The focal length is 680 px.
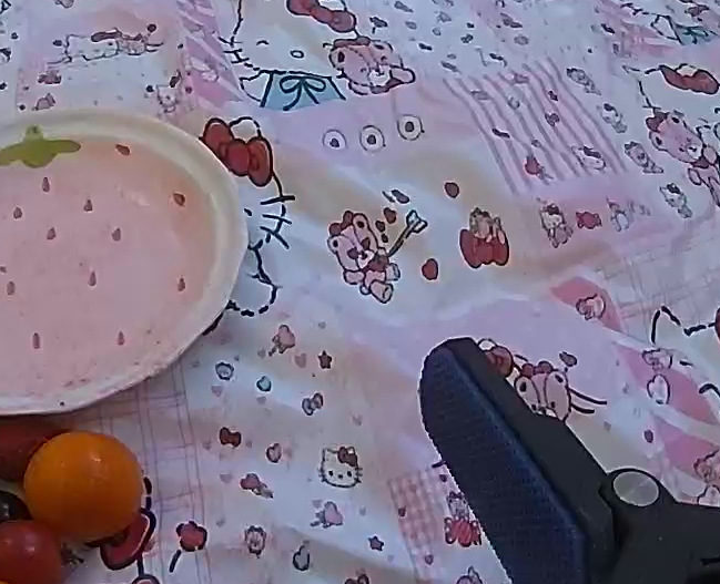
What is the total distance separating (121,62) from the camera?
0.402m

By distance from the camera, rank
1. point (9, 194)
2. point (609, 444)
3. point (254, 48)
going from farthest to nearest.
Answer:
point (254, 48) > point (9, 194) > point (609, 444)

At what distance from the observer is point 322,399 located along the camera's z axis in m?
0.280

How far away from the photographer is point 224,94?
37.4 cm

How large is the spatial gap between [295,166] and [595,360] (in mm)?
183

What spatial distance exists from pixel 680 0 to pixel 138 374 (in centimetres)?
52.7

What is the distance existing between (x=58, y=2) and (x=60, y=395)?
354 millimetres

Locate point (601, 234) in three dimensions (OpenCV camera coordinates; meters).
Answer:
(0.127, -0.024, 0.339)

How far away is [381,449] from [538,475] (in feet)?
0.593

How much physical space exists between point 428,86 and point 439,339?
17.2 centimetres

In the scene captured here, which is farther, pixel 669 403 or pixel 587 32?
pixel 587 32

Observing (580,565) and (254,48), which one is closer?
(580,565)

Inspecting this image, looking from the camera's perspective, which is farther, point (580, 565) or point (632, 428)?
point (632, 428)

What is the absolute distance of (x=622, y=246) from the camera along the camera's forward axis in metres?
0.336

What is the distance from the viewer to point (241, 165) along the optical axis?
1.184 ft

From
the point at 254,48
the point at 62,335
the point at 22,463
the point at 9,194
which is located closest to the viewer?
the point at 22,463

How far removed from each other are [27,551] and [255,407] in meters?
0.108

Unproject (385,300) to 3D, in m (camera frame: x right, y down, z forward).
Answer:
(0.012, 0.004, 0.324)

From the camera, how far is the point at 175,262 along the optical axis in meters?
0.324

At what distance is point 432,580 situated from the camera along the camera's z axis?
0.233m

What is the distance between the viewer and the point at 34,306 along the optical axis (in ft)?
0.986

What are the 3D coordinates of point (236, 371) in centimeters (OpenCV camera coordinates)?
(-5.1, 3.4, 28.8)

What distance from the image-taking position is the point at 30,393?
10.18 inches
